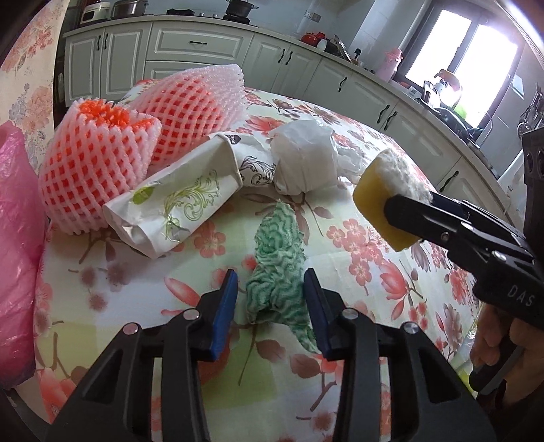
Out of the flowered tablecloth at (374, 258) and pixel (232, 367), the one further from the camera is the flowered tablecloth at (374, 258).
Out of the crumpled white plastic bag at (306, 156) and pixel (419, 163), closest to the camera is the crumpled white plastic bag at (306, 156).
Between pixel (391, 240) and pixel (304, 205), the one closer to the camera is pixel (391, 240).
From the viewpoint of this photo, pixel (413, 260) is 23.4 cm away.
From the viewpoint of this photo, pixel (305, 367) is 12.1 cm away.
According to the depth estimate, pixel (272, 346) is 12.5 cm from the camera.
